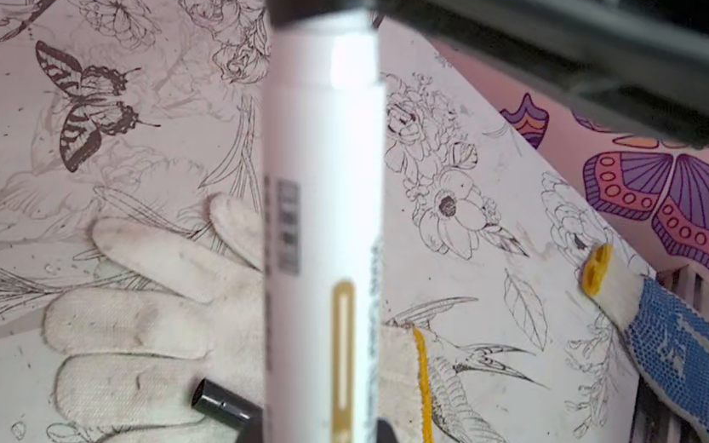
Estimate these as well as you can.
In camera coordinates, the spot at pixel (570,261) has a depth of 53 centimeters.
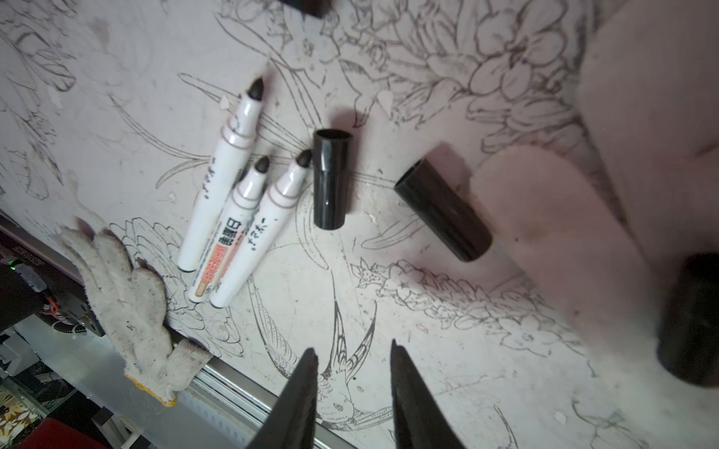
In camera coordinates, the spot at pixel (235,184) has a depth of 11 centimeters.
